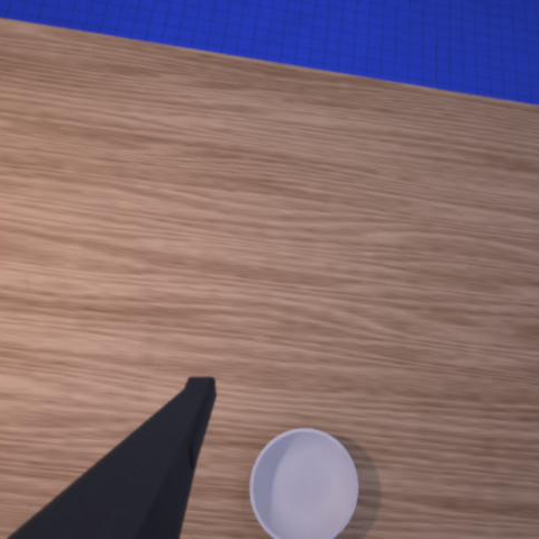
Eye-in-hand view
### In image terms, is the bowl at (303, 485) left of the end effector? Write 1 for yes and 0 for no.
1

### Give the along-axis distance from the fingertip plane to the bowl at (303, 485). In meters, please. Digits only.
0.207

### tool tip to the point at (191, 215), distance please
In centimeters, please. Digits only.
38.3

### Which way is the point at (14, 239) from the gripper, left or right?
left

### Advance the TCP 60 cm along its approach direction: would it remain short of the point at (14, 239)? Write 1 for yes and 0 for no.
0

